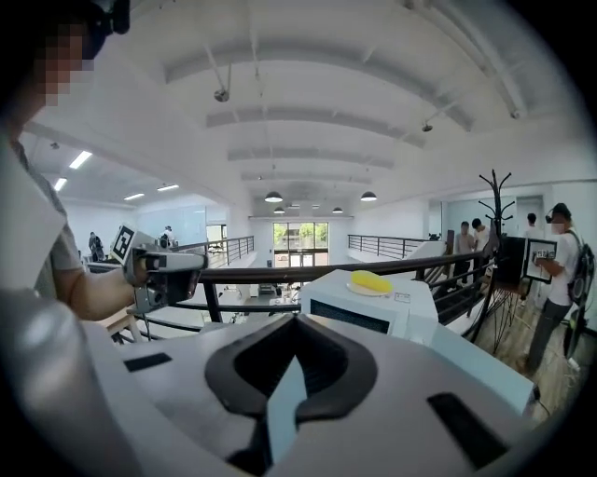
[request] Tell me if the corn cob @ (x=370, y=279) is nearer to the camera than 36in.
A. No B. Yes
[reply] B. Yes
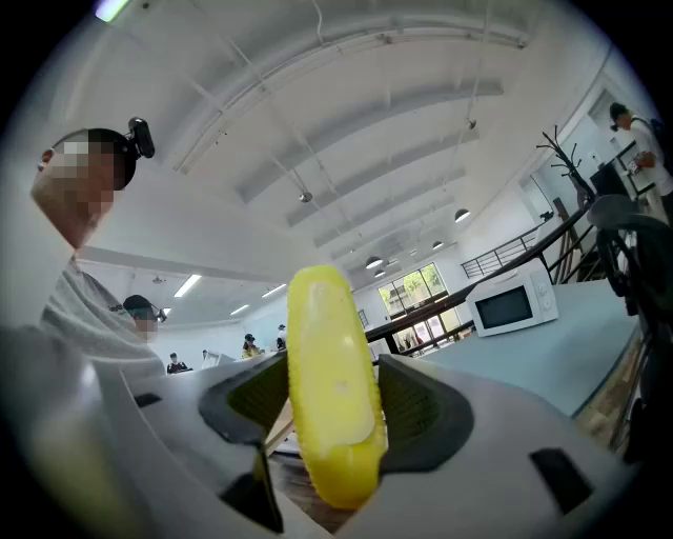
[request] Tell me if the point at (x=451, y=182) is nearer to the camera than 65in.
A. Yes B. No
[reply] B. No
